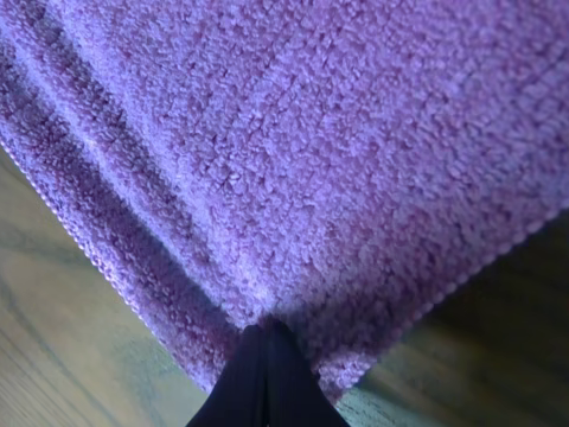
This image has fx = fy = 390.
[INFO] camera-to-surface at (395, 336) distance: 8 centimetres
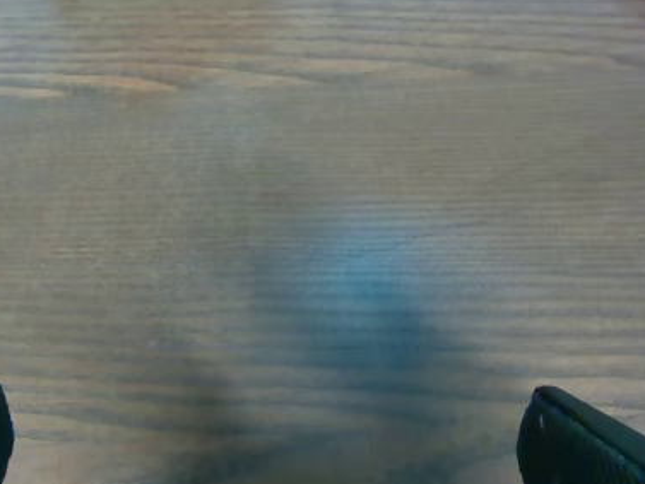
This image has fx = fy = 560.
[INFO] camera-to-surface at (5, 334) distance: 21 centimetres
